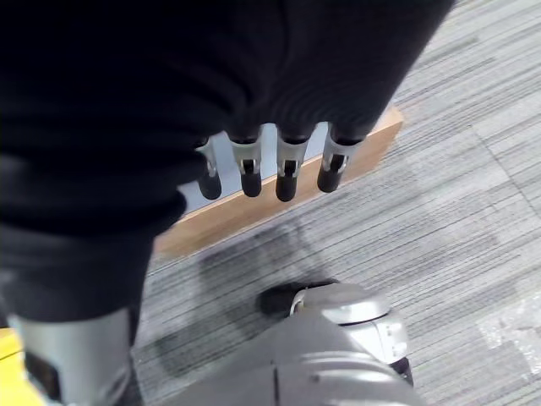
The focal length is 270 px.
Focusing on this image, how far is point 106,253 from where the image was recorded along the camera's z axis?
0.06 m

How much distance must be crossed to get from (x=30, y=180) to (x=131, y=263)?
31 millimetres

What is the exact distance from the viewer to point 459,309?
1.621ft

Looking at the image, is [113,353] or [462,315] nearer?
[113,353]

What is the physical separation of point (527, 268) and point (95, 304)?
2.232ft

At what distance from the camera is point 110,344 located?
10.3 cm

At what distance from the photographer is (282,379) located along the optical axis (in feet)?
0.65

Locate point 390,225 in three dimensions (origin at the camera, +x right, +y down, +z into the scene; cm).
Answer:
(27.5, 2.2, 55.1)

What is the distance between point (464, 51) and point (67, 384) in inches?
31.93

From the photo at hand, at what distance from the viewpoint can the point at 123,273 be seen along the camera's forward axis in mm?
73

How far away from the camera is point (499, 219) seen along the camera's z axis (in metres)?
0.51

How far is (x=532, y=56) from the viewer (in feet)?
1.74

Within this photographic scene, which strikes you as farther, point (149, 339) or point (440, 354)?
point (149, 339)

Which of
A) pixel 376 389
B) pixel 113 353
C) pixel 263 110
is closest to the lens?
pixel 263 110

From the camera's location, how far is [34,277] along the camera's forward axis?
78mm

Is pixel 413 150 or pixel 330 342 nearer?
pixel 330 342

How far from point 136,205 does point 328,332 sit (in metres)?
0.26

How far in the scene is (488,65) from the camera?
0.55 m

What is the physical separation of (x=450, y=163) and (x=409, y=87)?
0.19 m

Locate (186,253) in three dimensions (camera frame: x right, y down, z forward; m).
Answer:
(-0.159, 0.085, 0.592)

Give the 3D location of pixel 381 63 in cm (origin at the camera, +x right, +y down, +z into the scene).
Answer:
(3.0, -3.6, 6.4)

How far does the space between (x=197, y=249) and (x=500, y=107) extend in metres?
0.70

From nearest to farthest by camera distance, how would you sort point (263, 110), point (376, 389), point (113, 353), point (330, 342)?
1. point (263, 110)
2. point (113, 353)
3. point (376, 389)
4. point (330, 342)
